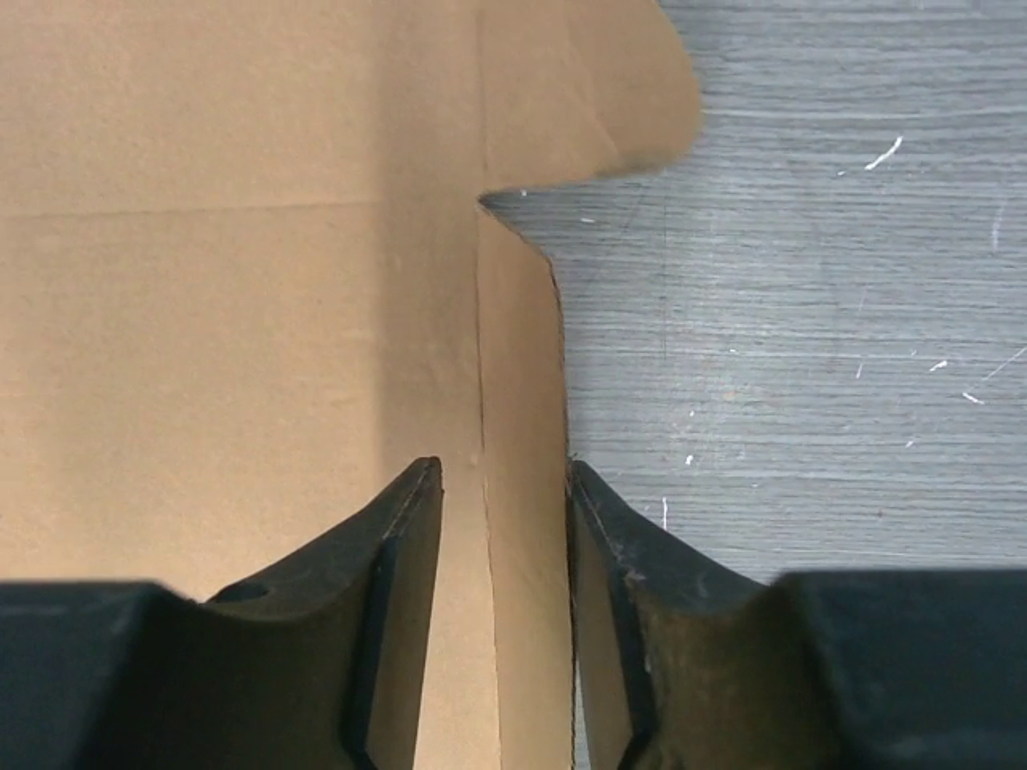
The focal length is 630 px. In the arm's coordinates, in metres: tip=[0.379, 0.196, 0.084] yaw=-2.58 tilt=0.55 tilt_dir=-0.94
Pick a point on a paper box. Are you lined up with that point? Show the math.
Paper box: at (268, 303)
Going straight down, the gripper lands at: (507, 386)
Error right in the image ≈ -0.079 m
Error up in the image ≈ 0.026 m
Image right, in the arm's axes = (cos(yaw), sin(yaw)) = (cos(-2.58), sin(-2.58)) = (-0.846, -0.533)
Image up, in the arm's axes = (-sin(yaw), cos(yaw)) = (0.533, -0.846)
Move = error right · image right + error up · image up = -0.079 · (-0.846, -0.533) + 0.026 · (0.533, -0.846) = (0.081, 0.020) m
Goal = tip + move = (0.379, 0.196) + (0.081, 0.020) = (0.460, 0.216) m
Distance to move = √(0.081² + 0.020²) = 0.083 m
Lined up (within 0.02 m)? 0.083 ≥ 0.02, so no
